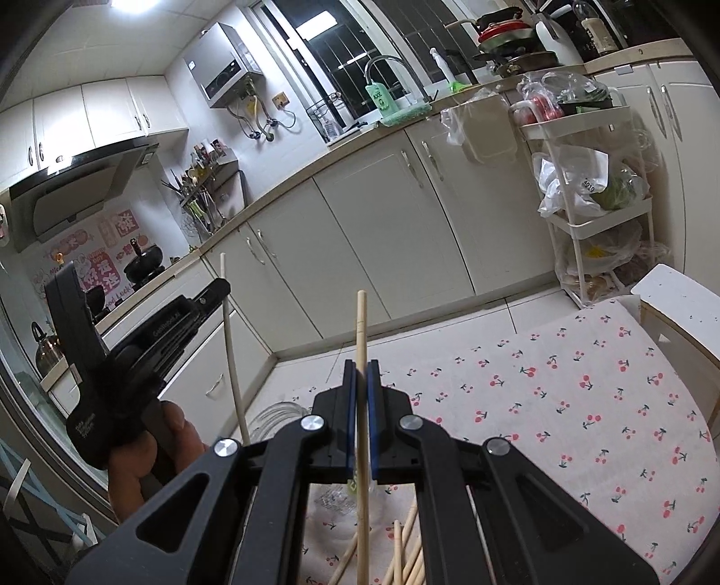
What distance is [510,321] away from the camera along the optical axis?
0.912 metres

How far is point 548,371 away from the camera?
0.229m

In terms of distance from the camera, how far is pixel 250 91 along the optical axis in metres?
1.164

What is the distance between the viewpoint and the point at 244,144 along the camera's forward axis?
1.417m

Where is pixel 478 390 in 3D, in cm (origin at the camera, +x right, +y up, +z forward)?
(12.3, -9.4, 26.4)

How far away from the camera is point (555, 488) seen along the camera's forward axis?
45mm

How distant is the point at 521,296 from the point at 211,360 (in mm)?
1392

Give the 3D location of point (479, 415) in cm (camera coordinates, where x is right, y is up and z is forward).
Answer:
(11.6, -11.2, 24.0)

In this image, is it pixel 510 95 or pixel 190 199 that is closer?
pixel 510 95

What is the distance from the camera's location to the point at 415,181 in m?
0.853

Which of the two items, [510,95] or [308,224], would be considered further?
[308,224]

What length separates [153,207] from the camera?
1484mm

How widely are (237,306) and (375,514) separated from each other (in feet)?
4.497

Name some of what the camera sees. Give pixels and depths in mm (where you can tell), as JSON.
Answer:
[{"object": "clear glass jar", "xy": [274, 416]}, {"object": "cherry-print bench", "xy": [585, 405], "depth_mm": 175}]

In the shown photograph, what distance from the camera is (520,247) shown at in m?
0.865

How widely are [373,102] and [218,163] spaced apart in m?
0.978

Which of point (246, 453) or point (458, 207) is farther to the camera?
point (458, 207)

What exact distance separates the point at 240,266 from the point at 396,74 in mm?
1344
